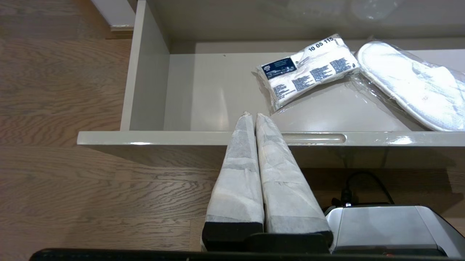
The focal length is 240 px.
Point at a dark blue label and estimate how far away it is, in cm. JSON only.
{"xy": [283, 66], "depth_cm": 52.3}
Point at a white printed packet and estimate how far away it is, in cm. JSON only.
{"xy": [325, 62], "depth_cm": 50.2}
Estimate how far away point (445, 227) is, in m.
0.58
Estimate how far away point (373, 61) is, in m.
0.52
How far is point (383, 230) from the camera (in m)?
0.58
